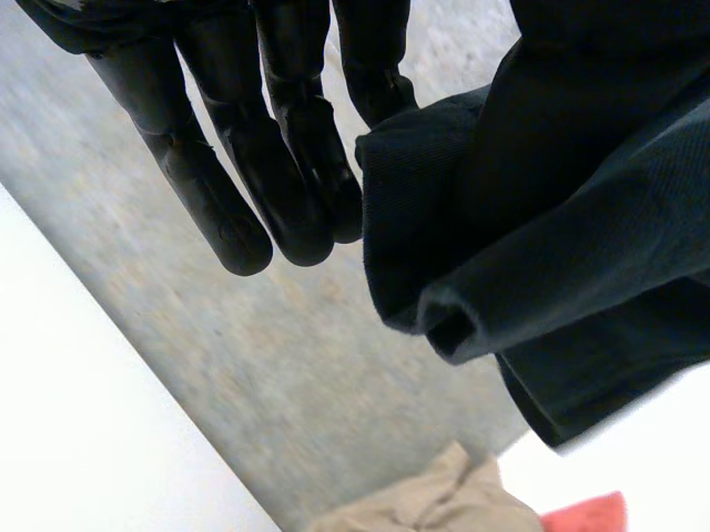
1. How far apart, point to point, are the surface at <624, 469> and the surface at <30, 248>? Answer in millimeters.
915 mm.
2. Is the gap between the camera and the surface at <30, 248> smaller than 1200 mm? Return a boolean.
True
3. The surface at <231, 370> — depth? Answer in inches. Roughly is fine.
29 in.
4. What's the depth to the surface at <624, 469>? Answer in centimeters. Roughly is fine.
55 cm.
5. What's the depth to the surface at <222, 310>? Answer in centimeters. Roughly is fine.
74 cm.
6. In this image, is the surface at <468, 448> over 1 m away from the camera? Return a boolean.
False
